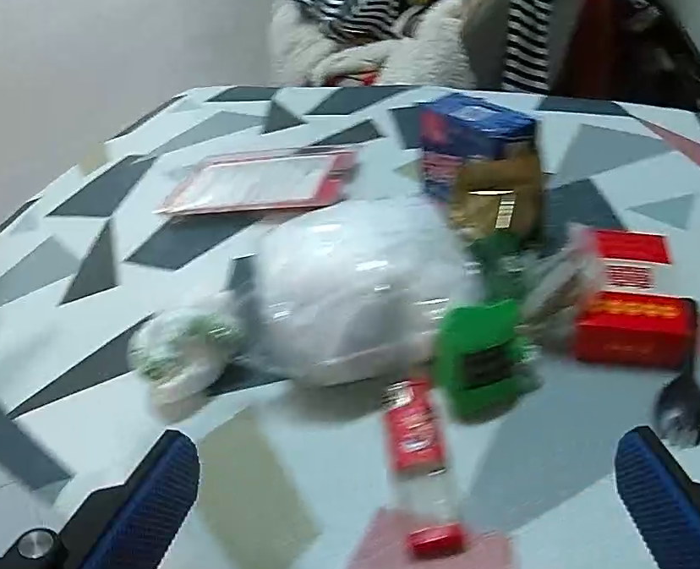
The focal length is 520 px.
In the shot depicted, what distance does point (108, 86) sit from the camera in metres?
1.08

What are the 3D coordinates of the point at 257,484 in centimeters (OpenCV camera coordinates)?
(-4.3, 8.9, 21.9)

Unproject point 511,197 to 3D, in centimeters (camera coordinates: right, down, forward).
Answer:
(8.9, -4.9, 27.9)

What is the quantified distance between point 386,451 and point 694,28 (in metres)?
1.41

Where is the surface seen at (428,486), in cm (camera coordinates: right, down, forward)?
(3.1, 8.4, 20.3)

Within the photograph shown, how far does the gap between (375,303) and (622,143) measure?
346mm

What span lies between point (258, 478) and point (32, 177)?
1223 mm

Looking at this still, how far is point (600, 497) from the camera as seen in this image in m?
0.18

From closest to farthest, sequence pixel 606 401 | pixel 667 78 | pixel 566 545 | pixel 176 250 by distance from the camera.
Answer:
pixel 566 545, pixel 606 401, pixel 176 250, pixel 667 78

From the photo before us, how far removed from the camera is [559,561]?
0.16m

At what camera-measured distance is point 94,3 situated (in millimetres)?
959

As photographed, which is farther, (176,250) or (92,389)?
(176,250)

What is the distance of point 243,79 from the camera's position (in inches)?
47.24

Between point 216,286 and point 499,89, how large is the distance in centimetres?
59.8

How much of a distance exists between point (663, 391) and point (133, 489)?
22.7cm

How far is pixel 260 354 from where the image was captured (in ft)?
0.94

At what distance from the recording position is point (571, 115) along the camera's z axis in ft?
1.64

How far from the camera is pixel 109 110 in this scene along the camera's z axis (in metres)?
1.11

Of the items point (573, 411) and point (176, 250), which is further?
point (176, 250)

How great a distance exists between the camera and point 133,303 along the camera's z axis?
34.6 centimetres

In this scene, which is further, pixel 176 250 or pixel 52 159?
pixel 52 159

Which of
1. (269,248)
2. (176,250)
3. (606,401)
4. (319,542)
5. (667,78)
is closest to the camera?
(319,542)

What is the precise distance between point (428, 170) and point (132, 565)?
0.33 m
